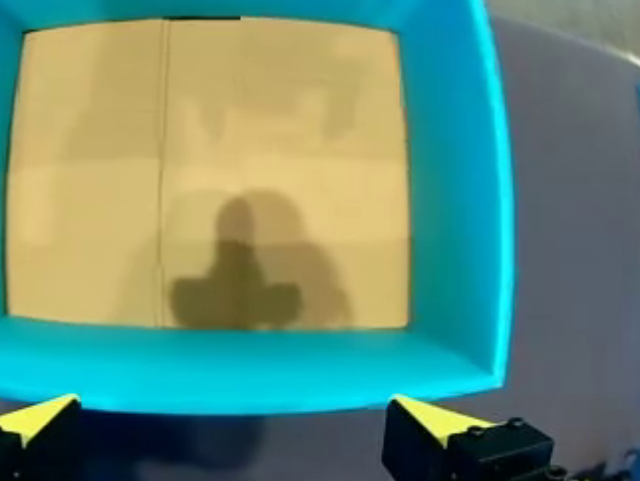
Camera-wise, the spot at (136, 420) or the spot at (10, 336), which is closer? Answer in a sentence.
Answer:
That's the spot at (10, 336).
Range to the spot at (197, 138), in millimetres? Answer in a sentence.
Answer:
It's 326 mm away.
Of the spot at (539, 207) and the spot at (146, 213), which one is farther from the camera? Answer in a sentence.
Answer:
The spot at (539, 207) is further away.
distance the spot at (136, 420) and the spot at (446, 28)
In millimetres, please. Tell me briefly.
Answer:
Looks like 403 mm.
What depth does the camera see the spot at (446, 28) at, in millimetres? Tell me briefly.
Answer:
About 273 mm from the camera.
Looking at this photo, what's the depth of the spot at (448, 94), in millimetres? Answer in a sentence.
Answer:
It's 286 mm away.
